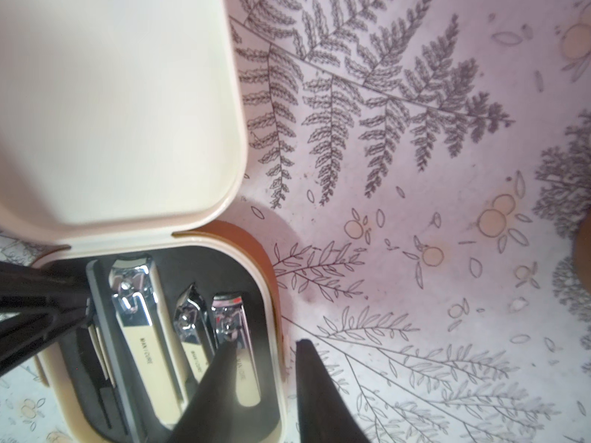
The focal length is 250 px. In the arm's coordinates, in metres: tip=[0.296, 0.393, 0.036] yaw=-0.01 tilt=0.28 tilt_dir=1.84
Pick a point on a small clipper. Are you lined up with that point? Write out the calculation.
Small clipper: pixel (227, 305)
Where the gripper would land: (266, 353)
Offset right in the image ≈ -0.014 m
Offset up in the image ≈ 0.021 m
Image right, in the arm's axes = (cos(yaw), sin(yaw)) = (cos(-0.01), sin(-0.01)) = (1.000, -0.010)
Image up, in the arm's axes = (-sin(yaw), cos(yaw)) = (0.010, 1.000)
Move = offset right × image right + offset up × image up = -0.014 × (1.000, -0.010) + 0.021 × (0.010, 1.000) = (-0.014, 0.021) m
Goal = tip + move = (0.296, 0.393) + (-0.014, 0.021) = (0.282, 0.414) m
Distance to move = √((-0.014)² + 0.021²) = 0.025 m
Lined up (within 0.02 m)? 0.025 ≥ 0.02, so no
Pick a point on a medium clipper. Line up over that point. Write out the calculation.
Medium clipper: pixel (138, 298)
Where the gripper would land: (266, 353)
Offset right in the image ≈ -0.046 m
Offset up in the image ≈ 0.024 m
Image right, in the arm's axes = (cos(yaw), sin(yaw)) = (cos(-0.01), sin(-0.01)) = (1.000, -0.010)
Image up, in the arm's axes = (-sin(yaw), cos(yaw)) = (0.010, 1.000)
Move = offset right × image right + offset up × image up = -0.046 × (1.000, -0.010) + 0.024 × (0.010, 1.000) = (-0.046, 0.024) m
Goal = tip + move = (0.296, 0.393) + (-0.046, 0.024) = (0.250, 0.417) m
Distance to move = √((-0.046)² + 0.024²) = 0.052 m
Lined up to begin with (within 0.02 m)? 0.052 ≥ 0.02, so no
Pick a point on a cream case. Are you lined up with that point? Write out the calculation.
Cream case: pixel (78, 116)
Where the gripper would land: (266, 353)
Offset right in the image ≈ -0.060 m
Offset up in the image ≈ 0.081 m
Image right, in the arm's axes = (cos(yaw), sin(yaw)) = (cos(-0.01), sin(-0.01)) = (1.000, -0.010)
Image up, in the arm's axes = (-sin(yaw), cos(yaw)) = (0.010, 1.000)
Move = offset right × image right + offset up × image up = -0.060 × (1.000, -0.010) + 0.081 × (0.010, 1.000) = (-0.059, 0.082) m
Goal = tip + move = (0.296, 0.393) + (-0.059, 0.082) = (0.237, 0.475) m
Distance to move = √((-0.059)² + 0.082²) = 0.101 m
Lined up (within 0.02 m)? 0.101 ≥ 0.02, so no
